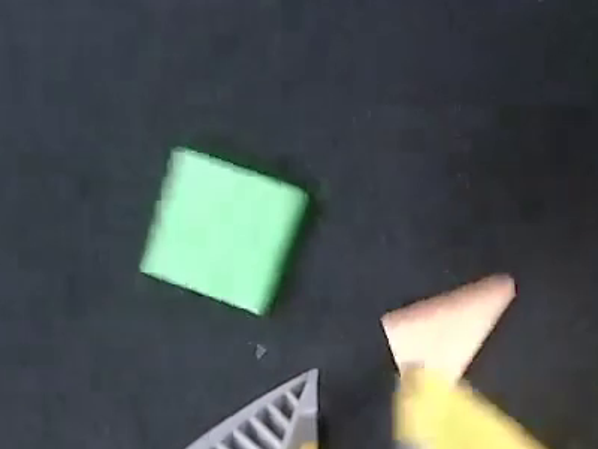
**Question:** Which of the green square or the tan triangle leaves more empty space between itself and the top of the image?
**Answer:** the tan triangle

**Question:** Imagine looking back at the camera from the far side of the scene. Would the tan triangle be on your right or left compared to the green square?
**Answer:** left

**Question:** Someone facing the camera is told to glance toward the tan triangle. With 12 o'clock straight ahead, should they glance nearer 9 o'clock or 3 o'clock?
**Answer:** 9 o'clock

